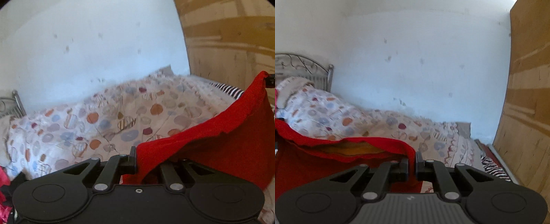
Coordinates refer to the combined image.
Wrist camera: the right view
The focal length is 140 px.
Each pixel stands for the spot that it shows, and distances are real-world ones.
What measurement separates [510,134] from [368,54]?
1.825 meters

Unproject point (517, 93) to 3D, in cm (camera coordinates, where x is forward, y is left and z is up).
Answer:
(99.6, -95.7, 19.0)

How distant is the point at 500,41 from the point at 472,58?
0.435 m

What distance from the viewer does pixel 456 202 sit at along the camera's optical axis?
0.160 ft

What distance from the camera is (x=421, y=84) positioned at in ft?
4.982

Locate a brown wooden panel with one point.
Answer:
[532,103]

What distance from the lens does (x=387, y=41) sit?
5.120 feet

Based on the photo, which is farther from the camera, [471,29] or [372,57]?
[372,57]

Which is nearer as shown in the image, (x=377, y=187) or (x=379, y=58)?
(x=377, y=187)

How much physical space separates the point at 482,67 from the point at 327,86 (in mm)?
2087

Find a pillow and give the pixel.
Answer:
(291, 86)

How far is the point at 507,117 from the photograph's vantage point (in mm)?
1139

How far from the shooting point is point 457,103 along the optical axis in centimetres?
144.3

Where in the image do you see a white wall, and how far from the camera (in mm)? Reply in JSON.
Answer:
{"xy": [419, 56], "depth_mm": 1489}

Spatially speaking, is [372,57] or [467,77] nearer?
[467,77]

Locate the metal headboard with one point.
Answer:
(297,65)

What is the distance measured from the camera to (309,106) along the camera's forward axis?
70.7 cm

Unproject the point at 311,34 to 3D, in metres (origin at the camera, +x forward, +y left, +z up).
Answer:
(1.251, 1.314, 1.053)

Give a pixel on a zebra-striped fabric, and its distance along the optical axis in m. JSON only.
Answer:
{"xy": [494, 168], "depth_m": 0.656}

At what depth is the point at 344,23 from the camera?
1.679 meters

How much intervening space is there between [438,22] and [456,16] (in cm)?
24.3

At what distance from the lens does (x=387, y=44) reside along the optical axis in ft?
5.130
